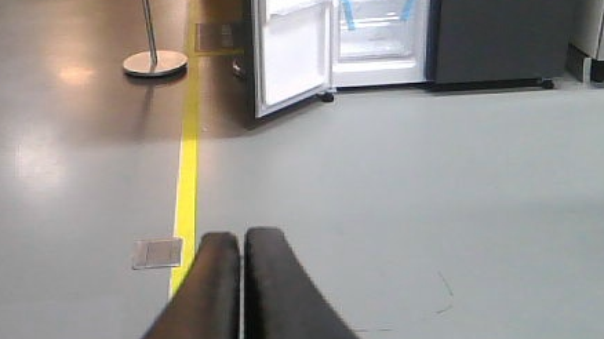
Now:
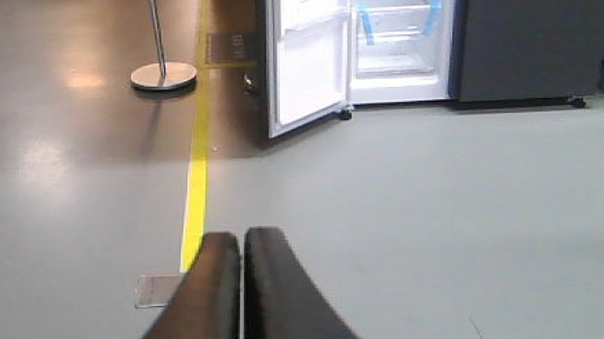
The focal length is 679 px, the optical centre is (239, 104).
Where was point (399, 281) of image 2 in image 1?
[375, 243]
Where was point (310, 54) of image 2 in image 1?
[294, 39]
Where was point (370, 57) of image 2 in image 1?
[351, 42]
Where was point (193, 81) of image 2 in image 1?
[183, 68]
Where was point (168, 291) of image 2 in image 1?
[162, 254]
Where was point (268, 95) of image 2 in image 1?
[254, 78]
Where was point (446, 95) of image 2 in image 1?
[423, 78]
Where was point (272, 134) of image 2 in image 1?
[258, 114]
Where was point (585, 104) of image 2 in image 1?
[553, 85]
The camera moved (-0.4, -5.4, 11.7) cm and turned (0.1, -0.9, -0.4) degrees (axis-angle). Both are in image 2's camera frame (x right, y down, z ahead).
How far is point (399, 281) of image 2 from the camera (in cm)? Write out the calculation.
Same point in image 1: (375, 243)
Lens distortion: small
With the camera's turn undone = (375, 243) rotated by (-0.1, 0.9, 0.4) degrees = (385, 246)
Parallax in y = 246 − 281 = -35 px
Pixels from centre = 246 − 104 = 142 px
Depth = (focal length × move down − pixels from centre × move ahead) ÷ parallax = (679 × (-5.4) − 142 × 11.7) ÷ (-35) = (-3666.6 − 1661.4) ÷ (-35) = -5328 ÷ (-35) = 152.2 cm
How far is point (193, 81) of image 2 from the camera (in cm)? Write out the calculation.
Same point in image 1: (183, 68)
Lens distortion: small
With the camera's turn undone = (183, 68) rotated by (-0.1, 0.9, 0.4) degrees = (194, 69)
Parallax in y = 69 − 81 = -12 px
Pixels from centre = 69 − 104 = -35 px
Depth = (focal length × move down − pixels from centre × move ahead) ÷ parallax = (679 × (-5.4) − (-35) × 11.7) ÷ (-12) = (-3666.6 − (-409.5)) ÷ (-12) = -3257.1 ÷ (-12) = 271.4 cm
